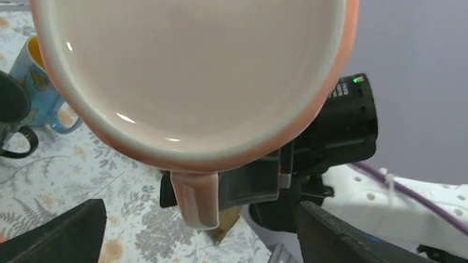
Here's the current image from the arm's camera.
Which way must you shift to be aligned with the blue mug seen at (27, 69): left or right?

left

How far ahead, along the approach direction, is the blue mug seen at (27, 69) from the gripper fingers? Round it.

0.32 m

